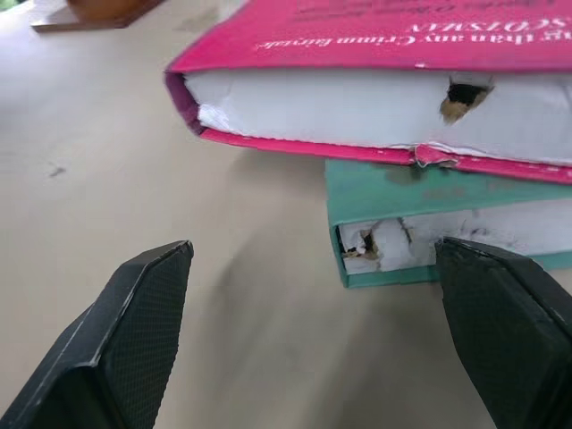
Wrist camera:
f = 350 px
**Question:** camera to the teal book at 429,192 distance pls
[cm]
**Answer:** Roughly 9.1 cm from the viewpoint.

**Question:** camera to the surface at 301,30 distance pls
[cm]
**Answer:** Roughly 11.2 cm from the viewpoint.

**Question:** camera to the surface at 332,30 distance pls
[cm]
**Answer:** Roughly 10.6 cm from the viewpoint.

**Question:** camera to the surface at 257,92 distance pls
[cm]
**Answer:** Roughly 10.7 cm from the viewpoint.

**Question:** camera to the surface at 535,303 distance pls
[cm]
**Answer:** Roughly 6.3 cm from the viewpoint.

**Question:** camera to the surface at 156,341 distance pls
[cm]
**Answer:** Roughly 7.3 cm from the viewpoint.

